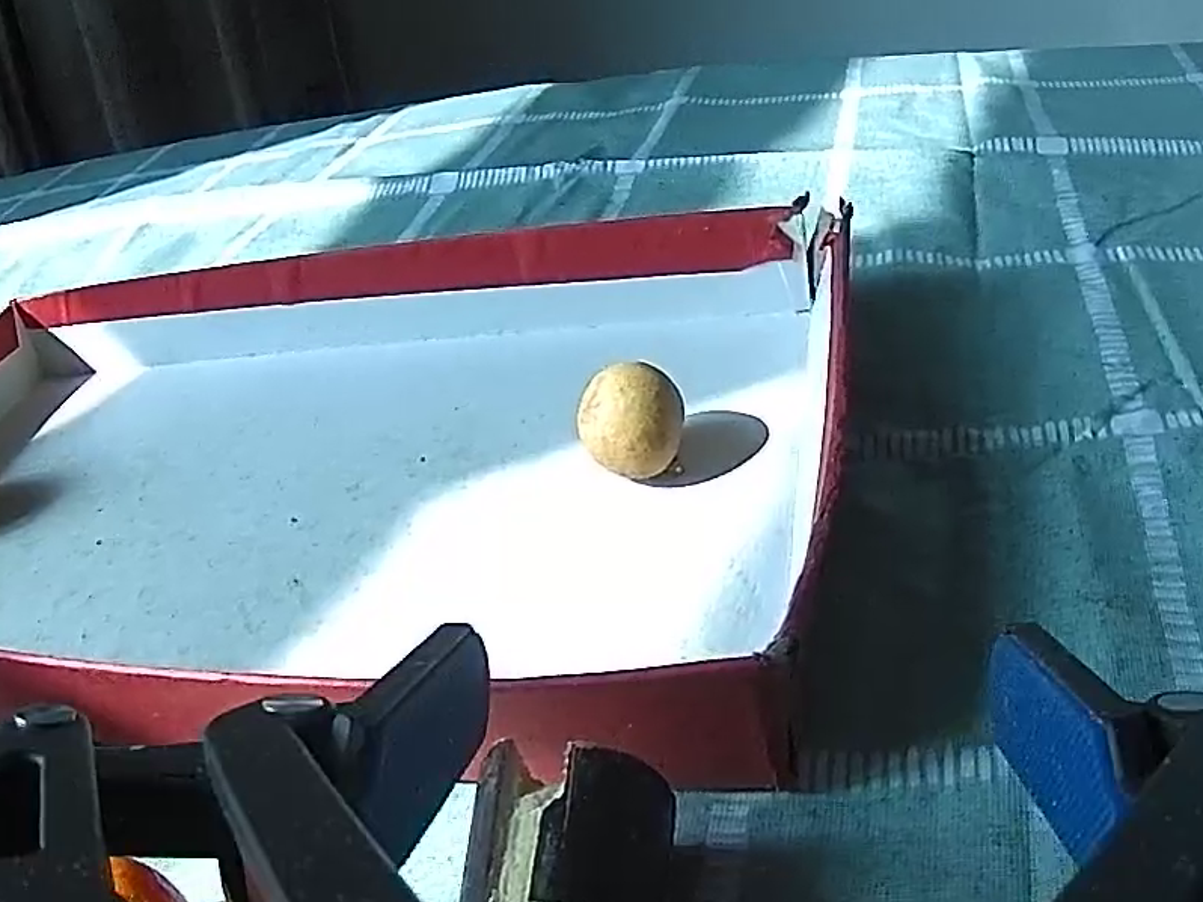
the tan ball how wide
27 millimetres
